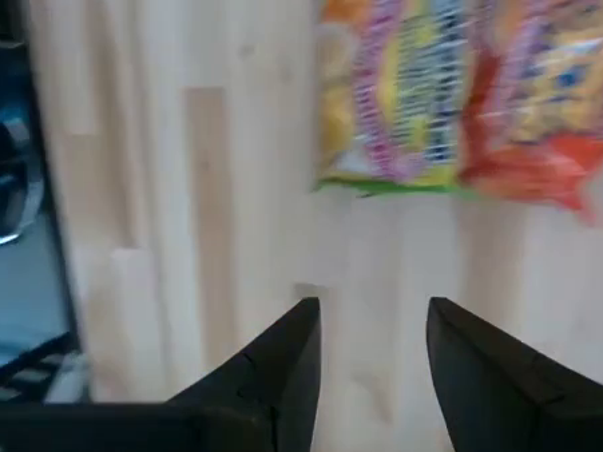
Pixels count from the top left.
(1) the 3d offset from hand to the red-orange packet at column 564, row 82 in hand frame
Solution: 113 millimeters right, 56 millimeters up and 150 millimeters forward, gripper frame.
